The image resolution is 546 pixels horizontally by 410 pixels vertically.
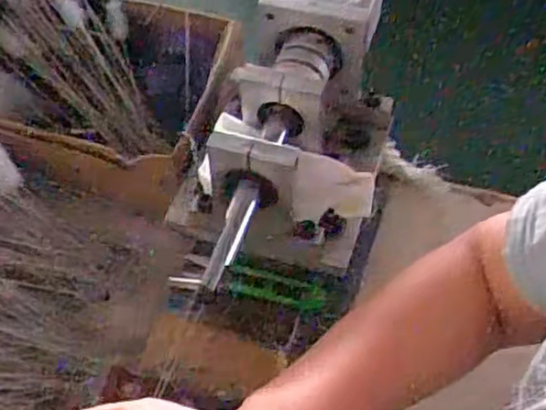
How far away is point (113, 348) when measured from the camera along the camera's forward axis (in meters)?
0.552

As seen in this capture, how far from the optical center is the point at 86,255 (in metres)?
0.576

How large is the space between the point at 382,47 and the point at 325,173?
114mm

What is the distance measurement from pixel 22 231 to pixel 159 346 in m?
0.154

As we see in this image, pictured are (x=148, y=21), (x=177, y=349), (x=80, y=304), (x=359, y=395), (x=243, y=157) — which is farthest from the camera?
(x=148, y=21)

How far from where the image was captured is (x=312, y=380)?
14.63 inches

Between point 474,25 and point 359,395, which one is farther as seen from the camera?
point 474,25

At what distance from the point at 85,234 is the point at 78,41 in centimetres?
19.9

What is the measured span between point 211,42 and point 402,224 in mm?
255

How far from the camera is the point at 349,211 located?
0.541 m

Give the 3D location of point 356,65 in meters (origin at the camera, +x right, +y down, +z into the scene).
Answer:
(0.068, -0.113, 0.563)

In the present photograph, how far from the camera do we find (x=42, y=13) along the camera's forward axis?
64.8cm

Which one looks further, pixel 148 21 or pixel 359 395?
pixel 148 21

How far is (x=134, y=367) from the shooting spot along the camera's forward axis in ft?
1.593

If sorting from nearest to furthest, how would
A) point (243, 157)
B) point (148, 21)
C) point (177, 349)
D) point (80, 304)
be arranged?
point (243, 157) → point (177, 349) → point (80, 304) → point (148, 21)

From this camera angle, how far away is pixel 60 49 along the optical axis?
0.655 meters

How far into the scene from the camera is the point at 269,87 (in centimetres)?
49.2

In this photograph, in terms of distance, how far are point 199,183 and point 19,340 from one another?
0.592 feet

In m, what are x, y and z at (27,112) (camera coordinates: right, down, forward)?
(-0.236, -0.089, 0.655)

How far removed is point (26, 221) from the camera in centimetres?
55.6

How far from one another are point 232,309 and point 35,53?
0.322 m

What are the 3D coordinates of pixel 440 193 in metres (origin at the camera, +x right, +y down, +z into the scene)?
(0.154, -0.010, 0.650)

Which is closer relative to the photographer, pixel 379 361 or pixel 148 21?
pixel 379 361
